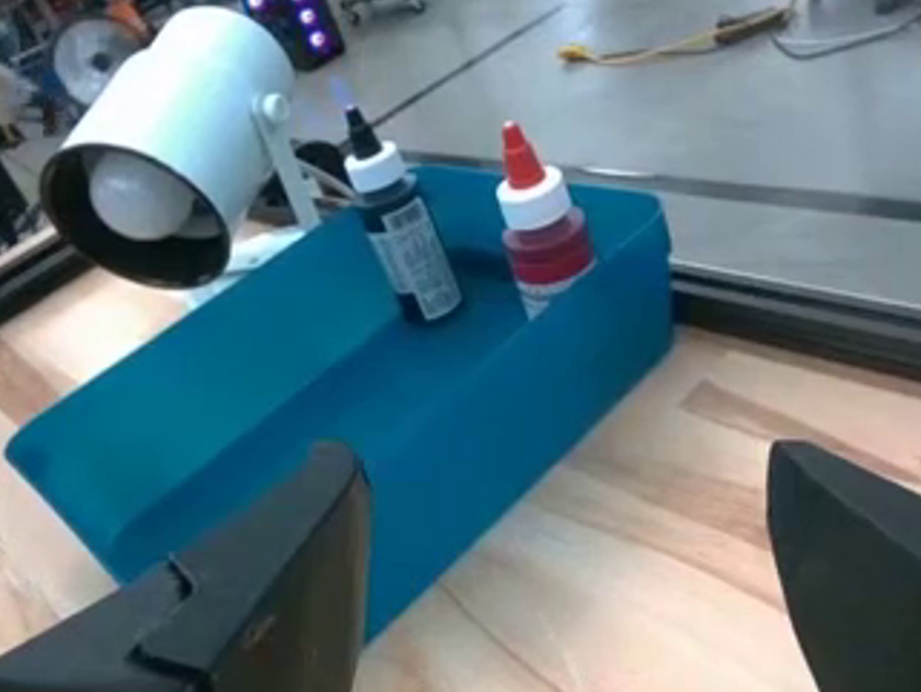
what's the side-to-side gap from the fingers to the blue tray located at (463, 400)
[cm] Round it.
It's 2 cm left.
if the hand moves 40 cm straight ahead, does it still fall short of the blue tray
(Y/N)
N
